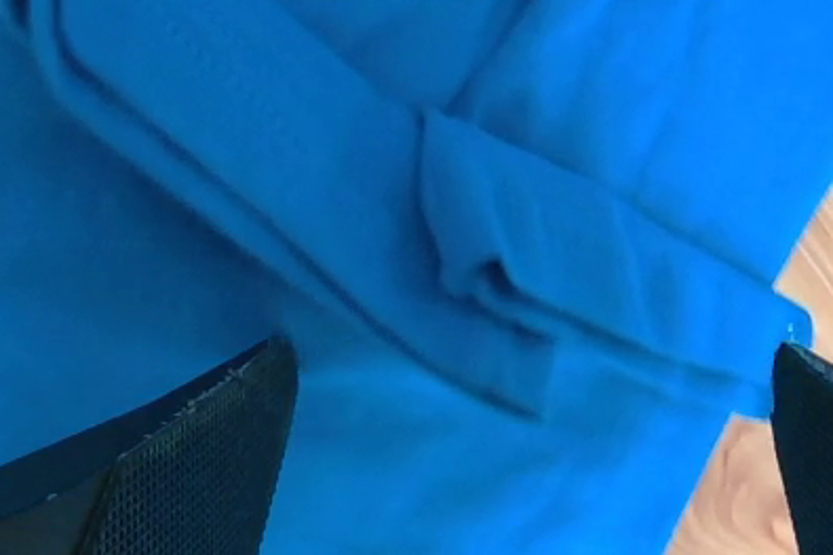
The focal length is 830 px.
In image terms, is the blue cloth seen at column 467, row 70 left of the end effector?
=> Yes
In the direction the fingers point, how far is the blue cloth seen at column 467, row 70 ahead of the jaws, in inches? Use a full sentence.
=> In the pointing direction, the distance still to close between the jaws and the blue cloth seen at column 467, row 70 is 2.2 in.
